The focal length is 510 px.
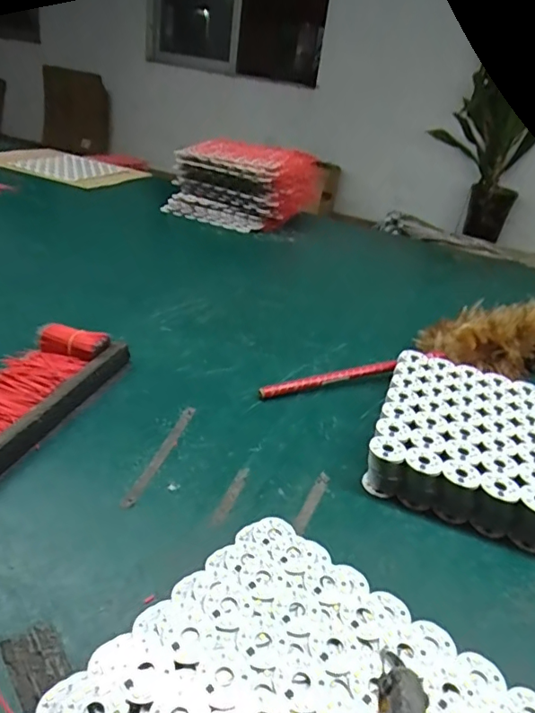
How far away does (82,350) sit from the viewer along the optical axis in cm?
54.6

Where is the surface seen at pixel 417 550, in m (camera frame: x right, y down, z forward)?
(0.116, 0.150, 0.396)

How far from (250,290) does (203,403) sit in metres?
0.33

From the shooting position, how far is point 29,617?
0.31 meters

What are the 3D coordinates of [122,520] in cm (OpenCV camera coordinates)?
(-10.9, 12.3, 38.5)

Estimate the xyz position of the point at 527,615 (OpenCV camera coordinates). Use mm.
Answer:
(181, 181, 357)

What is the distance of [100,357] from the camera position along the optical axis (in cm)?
54.4

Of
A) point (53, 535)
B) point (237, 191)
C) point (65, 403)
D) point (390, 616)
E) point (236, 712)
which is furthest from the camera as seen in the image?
point (237, 191)

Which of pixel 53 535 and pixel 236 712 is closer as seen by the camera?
pixel 236 712

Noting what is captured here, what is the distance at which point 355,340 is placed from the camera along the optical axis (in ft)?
2.29

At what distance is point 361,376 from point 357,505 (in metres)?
0.20

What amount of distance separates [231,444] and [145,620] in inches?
7.25

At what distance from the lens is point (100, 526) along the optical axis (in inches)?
14.90

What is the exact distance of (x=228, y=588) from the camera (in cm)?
33.3

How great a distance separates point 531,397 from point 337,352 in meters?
0.23

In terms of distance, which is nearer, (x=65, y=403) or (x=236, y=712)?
(x=236, y=712)

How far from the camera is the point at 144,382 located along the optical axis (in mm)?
548

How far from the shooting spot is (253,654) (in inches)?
11.78

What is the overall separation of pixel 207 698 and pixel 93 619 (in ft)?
0.29

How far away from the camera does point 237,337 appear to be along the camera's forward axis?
2.176ft

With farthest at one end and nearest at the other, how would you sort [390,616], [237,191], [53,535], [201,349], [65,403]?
[237,191], [201,349], [65,403], [53,535], [390,616]

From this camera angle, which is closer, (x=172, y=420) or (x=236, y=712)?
(x=236, y=712)

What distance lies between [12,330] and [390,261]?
27.43 inches
